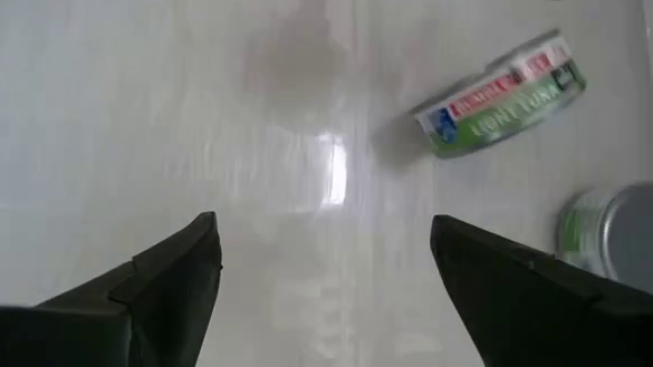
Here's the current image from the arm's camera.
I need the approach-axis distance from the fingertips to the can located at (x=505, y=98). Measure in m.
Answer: About 0.075 metres.
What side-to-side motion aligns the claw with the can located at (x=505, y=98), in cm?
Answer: 8.6 centimetres to the right.
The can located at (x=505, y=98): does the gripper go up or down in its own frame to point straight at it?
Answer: Up.
